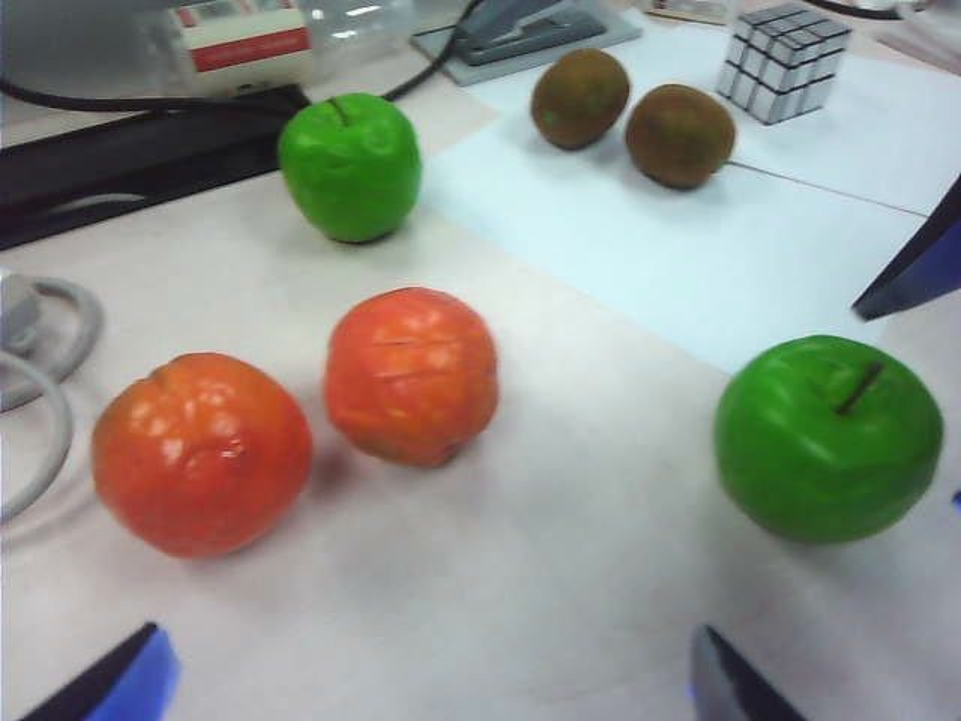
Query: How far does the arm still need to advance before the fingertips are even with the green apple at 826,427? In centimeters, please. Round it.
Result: 14 cm.
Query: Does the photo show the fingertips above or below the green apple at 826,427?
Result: Below.
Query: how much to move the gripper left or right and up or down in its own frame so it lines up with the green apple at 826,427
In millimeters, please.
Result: Right by 129 mm, down by 62 mm.
